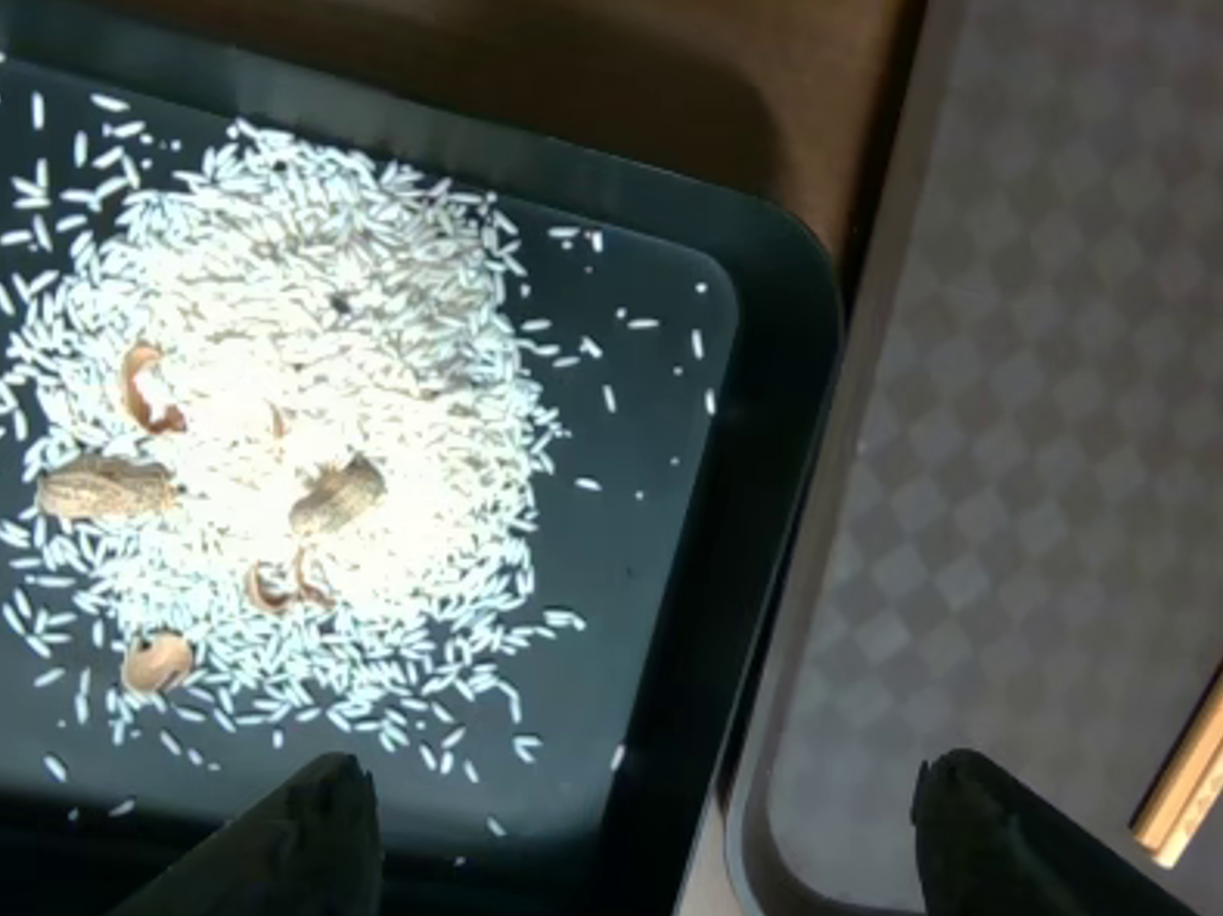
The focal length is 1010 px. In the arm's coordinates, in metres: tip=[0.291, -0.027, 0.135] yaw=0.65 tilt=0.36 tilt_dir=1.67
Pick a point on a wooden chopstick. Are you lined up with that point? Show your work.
Wooden chopstick: at (1187, 771)
Spot straight below the gripper: (520, 504)
Gap right in the picture ≈ 0.183 m
Gap up in the picture ≈ -0.080 m
Picture right, in the arm's axes = (cos(yaw), sin(yaw)) = (cos(0.65), sin(0.65)) = (0.796, 0.605)
Picture up, in the arm's axes = (-sin(yaw), cos(yaw)) = (-0.605, 0.796)
Move = gap right × picture right + gap up × picture up = 0.183 × (0.796, 0.605) + (-0.080) × (-0.605, 0.796) = (0.194, 0.047) m
Goal = tip + move = (0.291, -0.027) + (0.194, 0.047) = (0.485, 0.020) m
Distance to move = √(0.194² + 0.047²) = 0.200 m
Lined up (within 0.02 m)? 0.200 ≥ 0.02, so no
